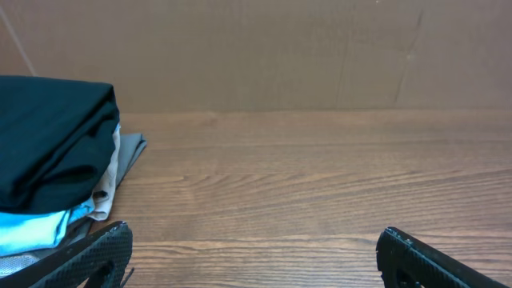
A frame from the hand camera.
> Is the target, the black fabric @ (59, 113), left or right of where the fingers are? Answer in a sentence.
The lateral correction needed for the black fabric is to the left.
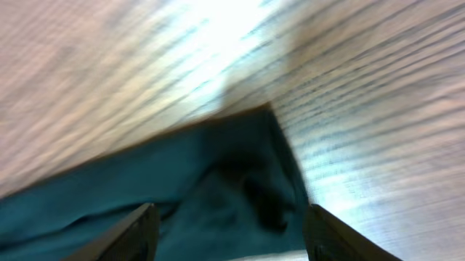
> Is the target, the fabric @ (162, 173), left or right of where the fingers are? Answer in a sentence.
The lateral correction needed for the fabric is to the left.
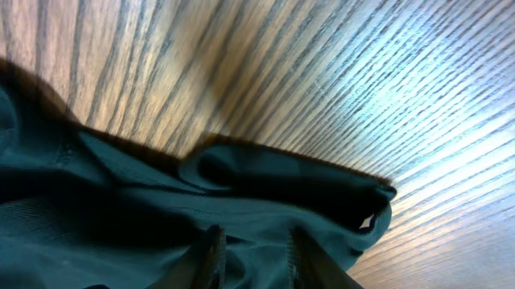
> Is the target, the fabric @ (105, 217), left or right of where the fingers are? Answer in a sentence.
The lateral correction needed for the fabric is to the left.
